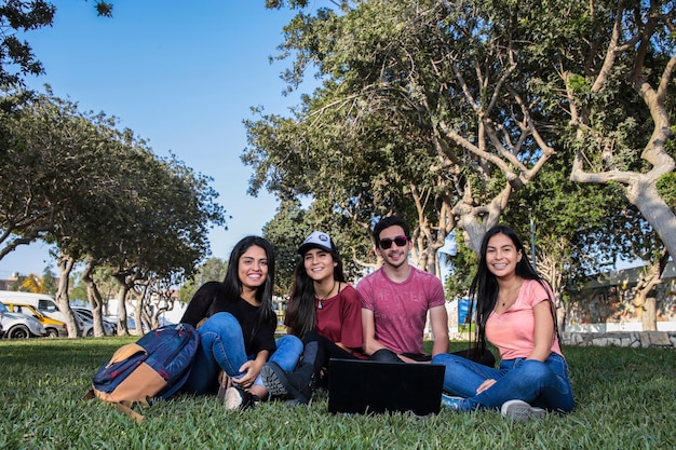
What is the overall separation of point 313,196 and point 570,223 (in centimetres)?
895

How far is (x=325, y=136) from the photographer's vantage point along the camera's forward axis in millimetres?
13648

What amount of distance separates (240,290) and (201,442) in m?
1.85

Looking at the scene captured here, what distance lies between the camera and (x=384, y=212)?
2208 centimetres

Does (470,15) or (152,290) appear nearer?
(470,15)

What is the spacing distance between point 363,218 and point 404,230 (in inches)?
707

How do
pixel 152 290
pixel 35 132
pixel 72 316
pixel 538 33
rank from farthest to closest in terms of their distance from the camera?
1. pixel 152 290
2. pixel 72 316
3. pixel 35 132
4. pixel 538 33

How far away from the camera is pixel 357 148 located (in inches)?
625

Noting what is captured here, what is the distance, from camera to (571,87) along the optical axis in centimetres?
1194

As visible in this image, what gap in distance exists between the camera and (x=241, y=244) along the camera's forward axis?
4.63 meters

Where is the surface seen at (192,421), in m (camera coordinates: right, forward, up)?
(-0.79, 3.29, -1.07)

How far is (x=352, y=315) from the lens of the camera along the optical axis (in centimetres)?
473

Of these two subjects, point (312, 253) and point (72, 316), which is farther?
point (72, 316)

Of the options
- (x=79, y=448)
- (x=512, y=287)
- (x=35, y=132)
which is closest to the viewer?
(x=79, y=448)

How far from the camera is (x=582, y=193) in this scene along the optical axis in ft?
65.2

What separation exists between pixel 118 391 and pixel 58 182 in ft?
52.4

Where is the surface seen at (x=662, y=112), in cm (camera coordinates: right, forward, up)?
(614, 1148, 213)

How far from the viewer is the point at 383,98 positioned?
44.0 feet

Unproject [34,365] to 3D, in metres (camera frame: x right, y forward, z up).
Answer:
(-3.86, 7.70, -1.78)

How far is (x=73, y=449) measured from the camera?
2.65 m

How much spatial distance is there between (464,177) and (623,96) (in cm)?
434

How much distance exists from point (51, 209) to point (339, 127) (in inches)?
458

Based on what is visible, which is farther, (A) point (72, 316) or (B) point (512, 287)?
(A) point (72, 316)
